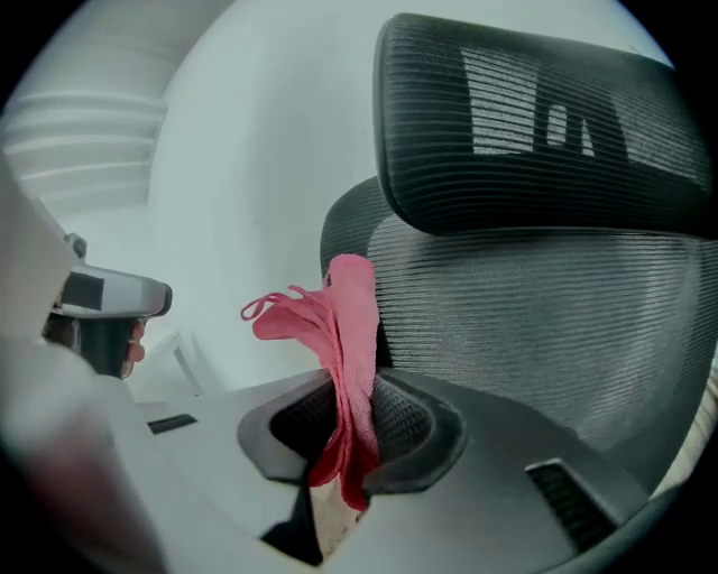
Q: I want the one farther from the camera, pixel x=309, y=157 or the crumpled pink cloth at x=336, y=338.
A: pixel x=309, y=157
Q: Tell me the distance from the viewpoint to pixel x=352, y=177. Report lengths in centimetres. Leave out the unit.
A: 19.8
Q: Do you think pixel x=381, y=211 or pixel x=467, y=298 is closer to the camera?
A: pixel x=467, y=298
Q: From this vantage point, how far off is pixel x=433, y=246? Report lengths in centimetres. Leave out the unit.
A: 12.7
